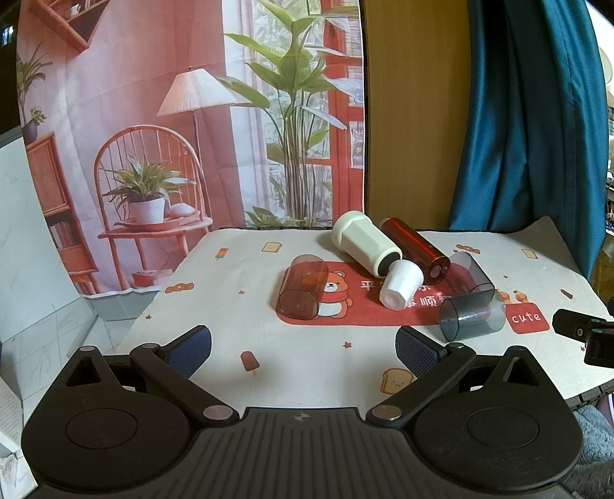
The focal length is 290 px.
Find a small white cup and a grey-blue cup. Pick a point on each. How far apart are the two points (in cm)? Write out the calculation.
Small white cup: at (399, 284), depth ≈ 43.1 cm
Grey-blue cup: at (470, 317), depth ≈ 35.2 cm
Difference in the image plane ≈ 9.7 cm
Depth difference = 43.1 - 35.2 = 7.9 cm
Total distance = √(difference in the image plane² + depth difference²) = √(9.7² + 7.9²) = 12.5 cm
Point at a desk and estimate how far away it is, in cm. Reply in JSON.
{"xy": [230, 338], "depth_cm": 41.8}
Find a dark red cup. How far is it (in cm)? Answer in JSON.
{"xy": [416, 246], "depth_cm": 52.4}
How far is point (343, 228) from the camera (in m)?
0.56
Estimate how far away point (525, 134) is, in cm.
45.2
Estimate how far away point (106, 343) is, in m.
1.02
